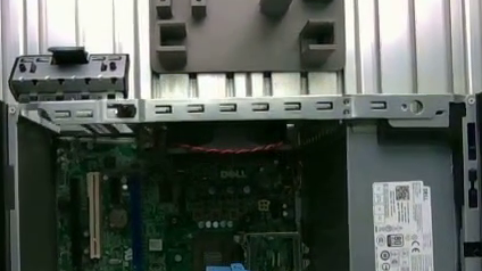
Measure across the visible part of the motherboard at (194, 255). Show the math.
Physical span ≈ 24.7 cm
Edge pixels: (59, 258), (303, 254)
Span in pixels = √((303 - 59)² + (258 - 254)²) = 244 px
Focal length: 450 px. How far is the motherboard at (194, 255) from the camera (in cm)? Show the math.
Distance from the camera = focal length · physical span / span in pixels = 450 · 24.7 / 244 = 45.6 cm
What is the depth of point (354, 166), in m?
0.323
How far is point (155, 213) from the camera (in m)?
0.459
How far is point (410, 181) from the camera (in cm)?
32.3
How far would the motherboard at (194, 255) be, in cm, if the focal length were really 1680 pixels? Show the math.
Distance from the camera = focal length · physical span / span in pixels = 1680 · 24.7 / 244 = 170.1 cm
